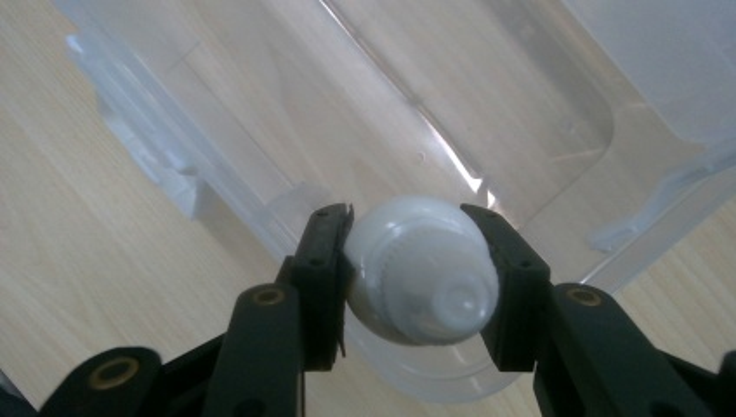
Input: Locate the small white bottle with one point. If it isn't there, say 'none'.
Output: (422, 270)
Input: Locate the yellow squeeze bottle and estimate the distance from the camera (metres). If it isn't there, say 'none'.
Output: none
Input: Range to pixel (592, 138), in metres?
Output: 0.227 meters.
